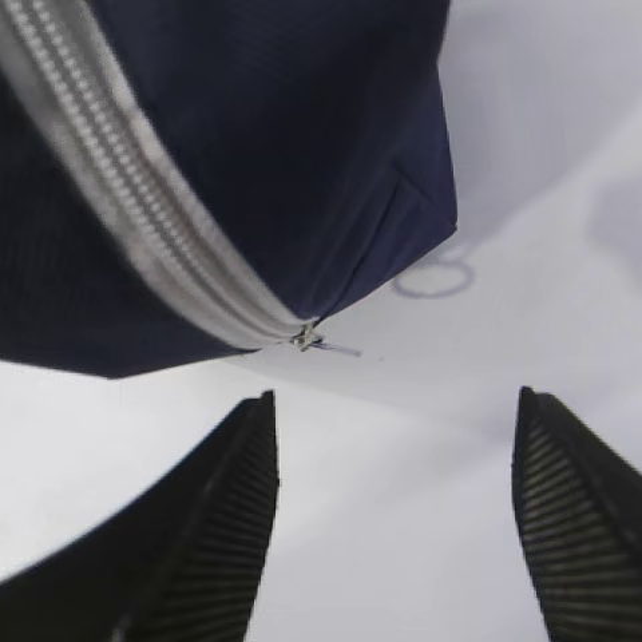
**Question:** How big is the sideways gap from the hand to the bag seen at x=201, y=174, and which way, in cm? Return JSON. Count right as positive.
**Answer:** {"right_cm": -3.0}

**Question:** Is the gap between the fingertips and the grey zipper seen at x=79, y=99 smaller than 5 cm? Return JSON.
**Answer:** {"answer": false}

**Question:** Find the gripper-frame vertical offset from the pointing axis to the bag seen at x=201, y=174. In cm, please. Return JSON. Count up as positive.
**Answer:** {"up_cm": 4.8}

